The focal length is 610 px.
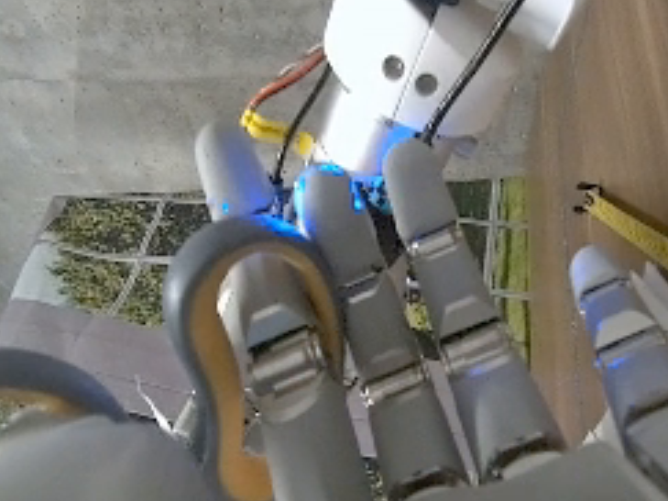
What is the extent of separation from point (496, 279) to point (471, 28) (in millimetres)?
807

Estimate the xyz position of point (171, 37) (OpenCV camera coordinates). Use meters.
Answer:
(-0.256, -0.303, 1.024)

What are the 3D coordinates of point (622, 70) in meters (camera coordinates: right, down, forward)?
(0.228, -0.127, 0.497)

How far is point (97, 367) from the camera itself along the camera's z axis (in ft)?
3.048

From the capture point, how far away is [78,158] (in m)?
1.257

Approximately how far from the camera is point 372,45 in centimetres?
21.6

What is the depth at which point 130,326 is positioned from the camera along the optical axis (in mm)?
989

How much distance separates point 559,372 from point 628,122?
0.298m

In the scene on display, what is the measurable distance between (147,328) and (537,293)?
607 mm

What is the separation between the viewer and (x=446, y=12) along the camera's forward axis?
0.203m

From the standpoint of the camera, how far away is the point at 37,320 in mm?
985

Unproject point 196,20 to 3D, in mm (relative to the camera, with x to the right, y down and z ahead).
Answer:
(-210, -317, 995)

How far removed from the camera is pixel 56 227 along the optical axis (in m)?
1.144

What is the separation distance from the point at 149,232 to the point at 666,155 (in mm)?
916

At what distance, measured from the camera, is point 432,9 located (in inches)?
7.96

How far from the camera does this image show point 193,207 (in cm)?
115.4

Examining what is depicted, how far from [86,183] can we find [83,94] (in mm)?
225

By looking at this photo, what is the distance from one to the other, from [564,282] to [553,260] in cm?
8.0
